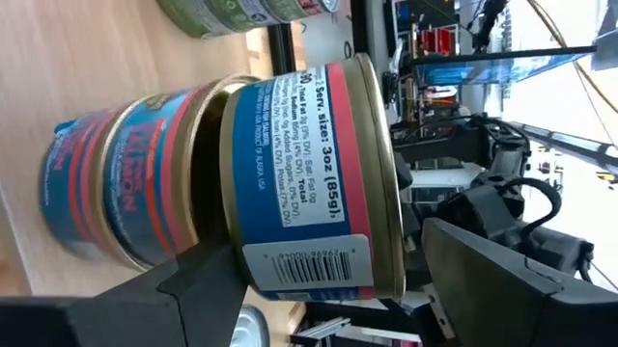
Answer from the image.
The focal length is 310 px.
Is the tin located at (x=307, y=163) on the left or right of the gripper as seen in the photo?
left
